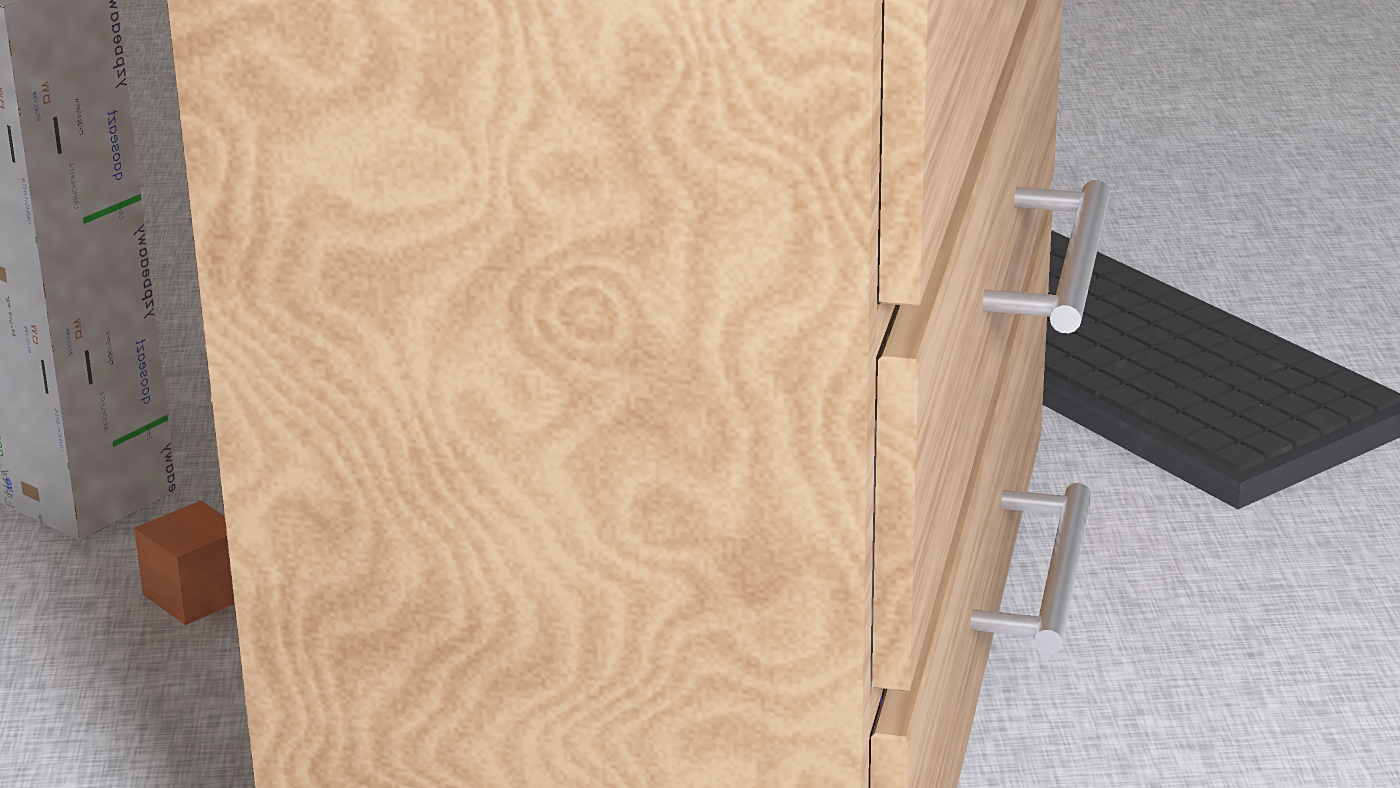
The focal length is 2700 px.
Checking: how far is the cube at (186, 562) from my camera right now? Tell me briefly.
Approximately 1158 millimeters.
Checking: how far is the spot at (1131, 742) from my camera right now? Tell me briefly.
Approximately 1082 millimeters.
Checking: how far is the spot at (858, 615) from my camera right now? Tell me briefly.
Approximately 814 millimeters.
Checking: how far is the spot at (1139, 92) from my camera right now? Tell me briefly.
Approximately 1706 millimeters.
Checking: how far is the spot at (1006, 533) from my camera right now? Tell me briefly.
Approximately 1140 millimeters.
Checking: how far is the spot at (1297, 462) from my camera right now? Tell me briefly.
Approximately 1256 millimeters.
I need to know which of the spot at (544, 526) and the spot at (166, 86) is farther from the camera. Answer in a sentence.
The spot at (166, 86) is further.
